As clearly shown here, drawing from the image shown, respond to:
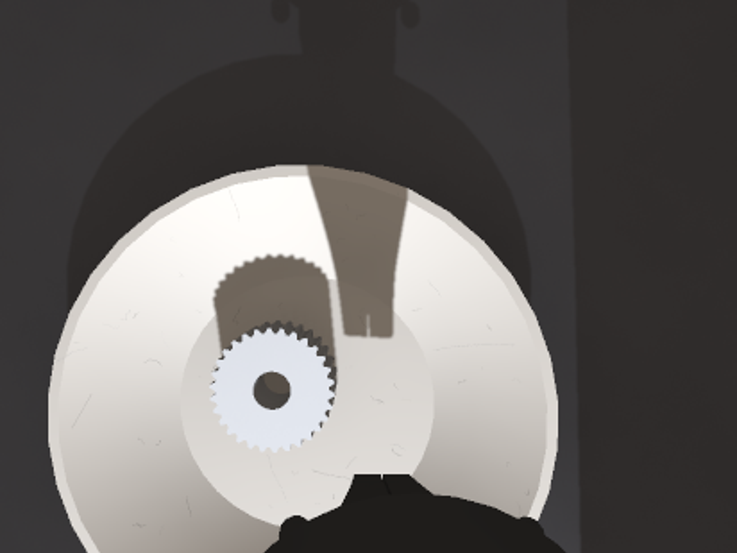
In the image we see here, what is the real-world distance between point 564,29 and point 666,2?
0.104 feet

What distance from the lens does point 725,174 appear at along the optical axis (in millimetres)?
187

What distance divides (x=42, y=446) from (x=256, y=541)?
0.08m

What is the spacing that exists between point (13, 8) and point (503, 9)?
154mm

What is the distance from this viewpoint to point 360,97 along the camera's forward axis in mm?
185

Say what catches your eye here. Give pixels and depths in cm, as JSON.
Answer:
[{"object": "plate", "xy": [387, 331], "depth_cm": 18.4}, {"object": "gear", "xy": [263, 405], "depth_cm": 16.8}]

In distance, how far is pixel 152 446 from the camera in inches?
7.09

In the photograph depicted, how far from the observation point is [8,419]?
188 millimetres

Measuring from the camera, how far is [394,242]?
0.563 ft

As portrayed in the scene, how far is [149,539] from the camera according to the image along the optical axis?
0.17m

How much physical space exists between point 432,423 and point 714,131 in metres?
0.12

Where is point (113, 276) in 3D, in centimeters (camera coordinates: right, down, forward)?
(-7.2, 0.0, 16.4)

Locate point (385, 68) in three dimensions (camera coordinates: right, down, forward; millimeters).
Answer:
(5, -65, 184)

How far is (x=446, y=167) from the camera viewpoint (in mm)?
186

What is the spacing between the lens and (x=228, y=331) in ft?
0.60
